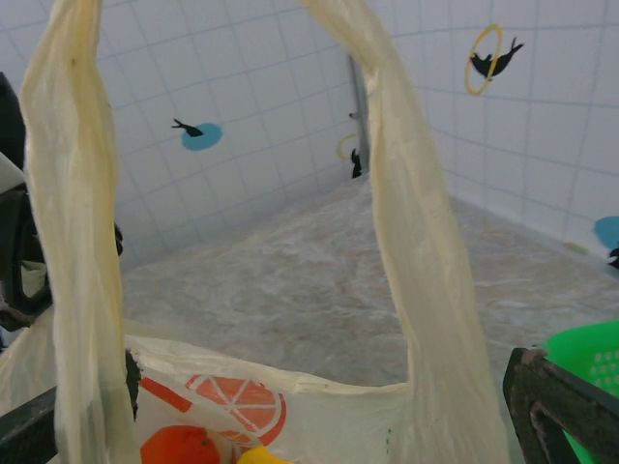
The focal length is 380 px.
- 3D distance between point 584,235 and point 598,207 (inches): 2.0
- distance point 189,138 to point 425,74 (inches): 18.5
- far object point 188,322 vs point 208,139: point 208,139
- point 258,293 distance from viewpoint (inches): 23.6
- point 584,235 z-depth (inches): 20.7
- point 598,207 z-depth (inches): 19.3
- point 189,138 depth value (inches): 30.0
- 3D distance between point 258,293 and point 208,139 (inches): 14.3
